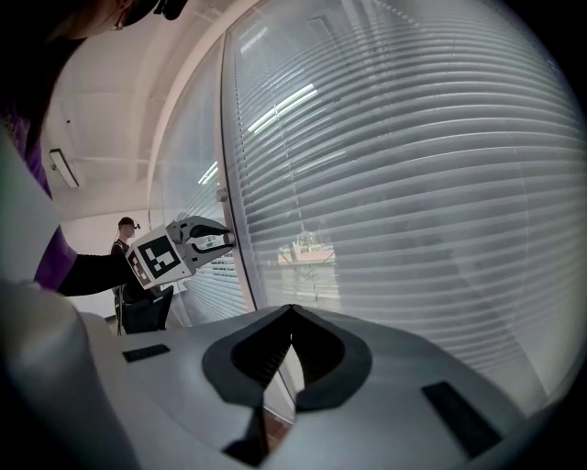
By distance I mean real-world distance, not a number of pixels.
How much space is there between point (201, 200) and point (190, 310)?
90.3 centimetres

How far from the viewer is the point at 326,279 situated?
0.726ft

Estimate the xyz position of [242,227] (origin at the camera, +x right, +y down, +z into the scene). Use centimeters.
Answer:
(-11.8, -1.8, 30.9)

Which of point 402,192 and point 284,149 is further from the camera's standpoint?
point 284,149

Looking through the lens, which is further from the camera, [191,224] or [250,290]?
[250,290]

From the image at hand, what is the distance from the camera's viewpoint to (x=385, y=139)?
14.6 centimetres

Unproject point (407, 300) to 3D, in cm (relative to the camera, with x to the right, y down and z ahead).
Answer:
(16.3, 9.4, 15.5)

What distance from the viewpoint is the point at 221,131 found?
0.982ft

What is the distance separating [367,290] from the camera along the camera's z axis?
0.187 metres

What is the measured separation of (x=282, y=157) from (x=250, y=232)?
17.0 centimetres

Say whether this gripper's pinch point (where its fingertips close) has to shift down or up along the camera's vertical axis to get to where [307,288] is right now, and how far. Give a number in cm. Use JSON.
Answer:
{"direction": "down", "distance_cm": 4.5}

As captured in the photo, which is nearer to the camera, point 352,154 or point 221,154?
point 352,154

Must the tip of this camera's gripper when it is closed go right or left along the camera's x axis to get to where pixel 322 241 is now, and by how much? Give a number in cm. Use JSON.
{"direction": "right", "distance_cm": 5.3}

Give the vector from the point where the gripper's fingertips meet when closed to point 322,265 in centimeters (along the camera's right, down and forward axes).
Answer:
(5.4, -0.3, 11.6)

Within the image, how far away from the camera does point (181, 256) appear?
0.185m

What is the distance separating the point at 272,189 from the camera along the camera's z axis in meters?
0.256

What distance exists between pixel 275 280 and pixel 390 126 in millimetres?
332

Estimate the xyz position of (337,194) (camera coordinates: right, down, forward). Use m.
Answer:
(0.065, -0.061, 0.195)

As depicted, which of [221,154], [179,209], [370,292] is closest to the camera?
[370,292]

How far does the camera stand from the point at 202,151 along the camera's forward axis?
0.404 metres

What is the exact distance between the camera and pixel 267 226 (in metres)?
0.275

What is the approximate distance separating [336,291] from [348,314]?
4.7 cm

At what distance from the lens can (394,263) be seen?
16.3cm

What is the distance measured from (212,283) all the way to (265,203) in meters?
0.406

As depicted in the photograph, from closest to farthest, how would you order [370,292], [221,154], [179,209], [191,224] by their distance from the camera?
1. [370,292]
2. [191,224]
3. [221,154]
4. [179,209]

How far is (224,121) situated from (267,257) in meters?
0.391

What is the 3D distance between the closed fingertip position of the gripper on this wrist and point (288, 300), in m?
0.183
